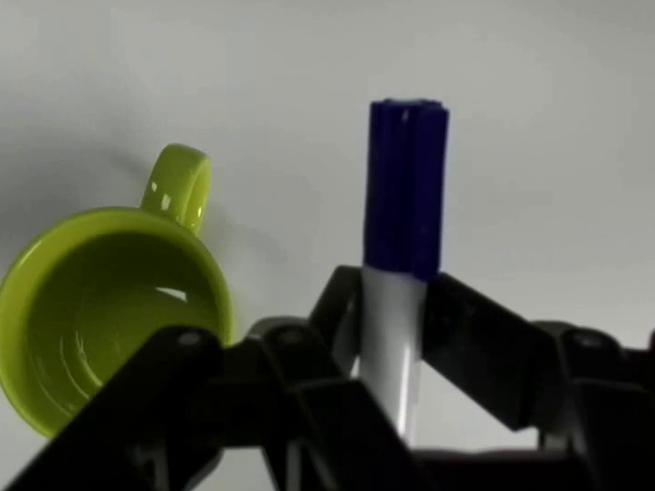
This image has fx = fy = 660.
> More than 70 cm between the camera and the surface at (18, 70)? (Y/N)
N.
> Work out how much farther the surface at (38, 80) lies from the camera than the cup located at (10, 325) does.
9.8 cm.
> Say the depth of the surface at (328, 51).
34.7 cm.
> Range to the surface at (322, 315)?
14.4 cm.
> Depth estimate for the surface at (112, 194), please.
32.7 cm.
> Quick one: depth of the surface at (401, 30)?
35.3 cm.
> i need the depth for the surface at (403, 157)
15.4 cm.
